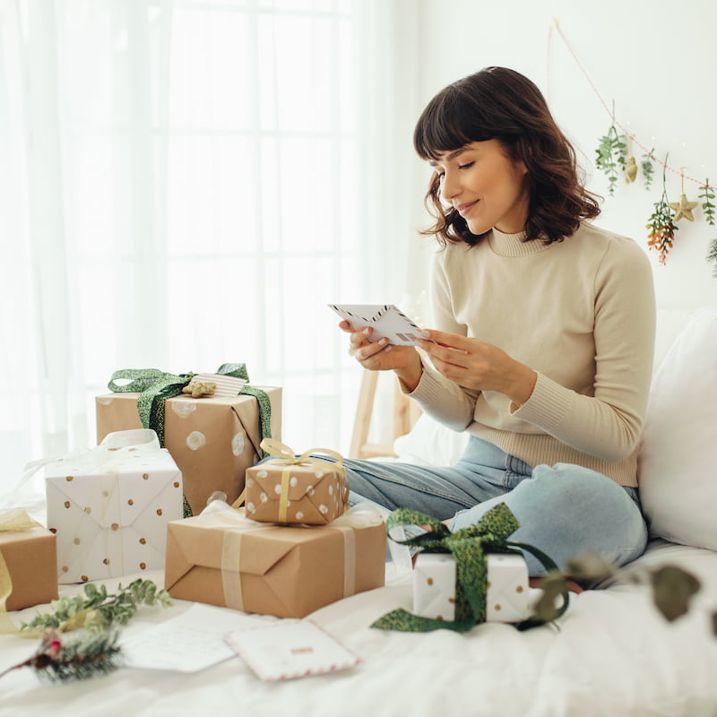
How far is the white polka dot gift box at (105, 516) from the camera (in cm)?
123.1
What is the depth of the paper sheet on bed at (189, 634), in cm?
93.9
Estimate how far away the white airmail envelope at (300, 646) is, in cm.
91.5
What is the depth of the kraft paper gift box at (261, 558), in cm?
108.9
